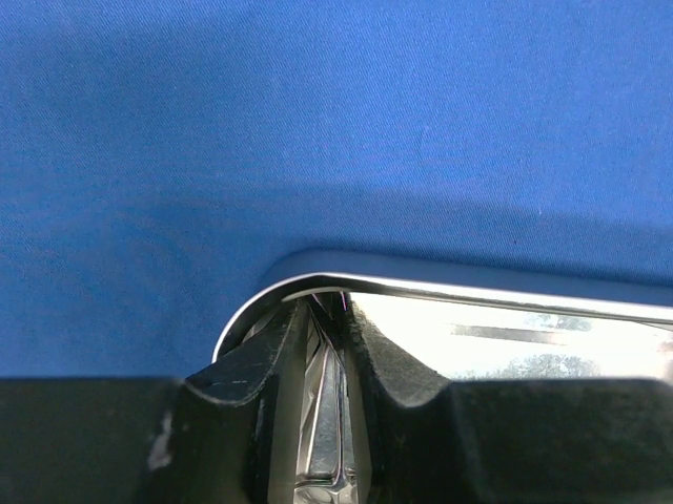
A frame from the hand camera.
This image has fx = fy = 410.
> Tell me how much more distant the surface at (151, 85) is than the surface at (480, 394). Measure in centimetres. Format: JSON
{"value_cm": 9.2}
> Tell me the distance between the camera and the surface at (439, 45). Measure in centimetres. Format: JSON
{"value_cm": 12.9}
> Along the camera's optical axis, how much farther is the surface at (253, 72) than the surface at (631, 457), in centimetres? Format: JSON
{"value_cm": 9.7}
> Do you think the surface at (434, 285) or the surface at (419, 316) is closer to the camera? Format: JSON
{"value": "surface at (434, 285)"}
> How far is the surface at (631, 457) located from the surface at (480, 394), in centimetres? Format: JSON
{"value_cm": 1.1}
